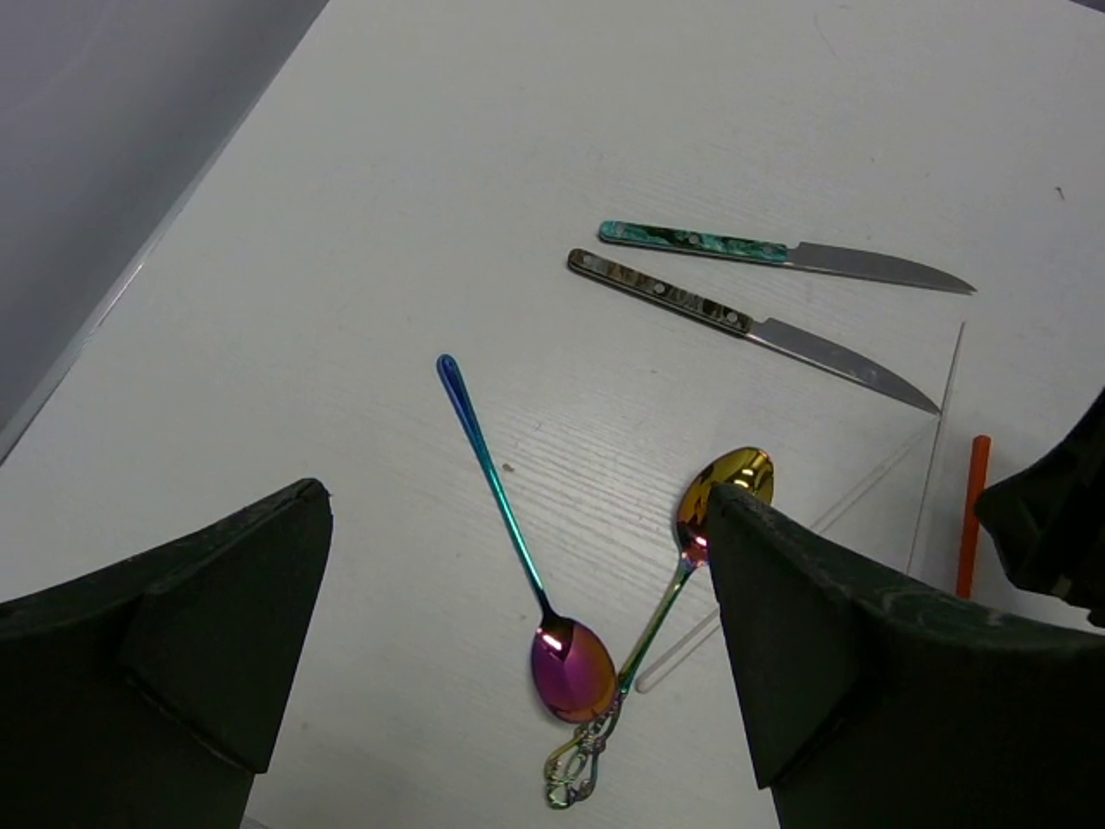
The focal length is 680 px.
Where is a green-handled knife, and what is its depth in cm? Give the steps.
Location: (869, 266)
Endpoints: (601, 227), (959, 279)
Size in the image = √((959 − 601)² + (279 − 227)²) = 362 px
Physical size ≈ 22.5 cm
Distance = focal length × physical size / size in the image = 680 × 22.5 / 362 = 42.3 cm
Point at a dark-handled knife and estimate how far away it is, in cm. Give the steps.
Location: (772, 335)
Endpoints: (570, 255), (924, 394)
Size in the image = √((924 − 570)² + (394 − 255)²) = 380 px
Physical size ≈ 22.4 cm
Distance = focal length × physical size / size in the image = 680 × 22.4 / 380 = 40.1 cm
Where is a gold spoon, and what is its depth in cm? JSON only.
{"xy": [746, 467], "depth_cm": 34.7}
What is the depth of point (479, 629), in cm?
34.9
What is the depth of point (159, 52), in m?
0.408
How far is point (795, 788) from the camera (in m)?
0.097
